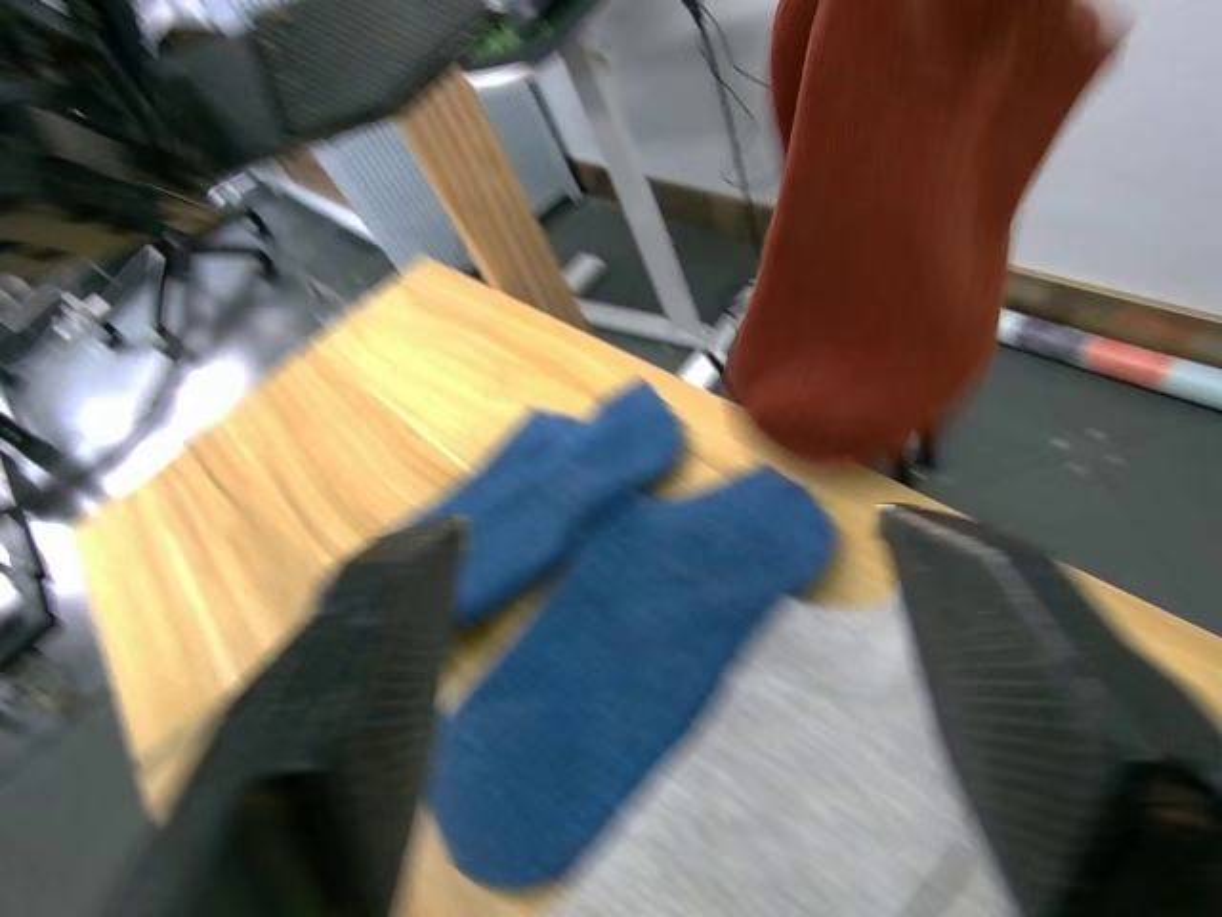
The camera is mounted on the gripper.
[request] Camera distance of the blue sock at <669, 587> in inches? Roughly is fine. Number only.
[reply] 11
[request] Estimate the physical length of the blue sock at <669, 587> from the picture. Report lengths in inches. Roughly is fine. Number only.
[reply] 7
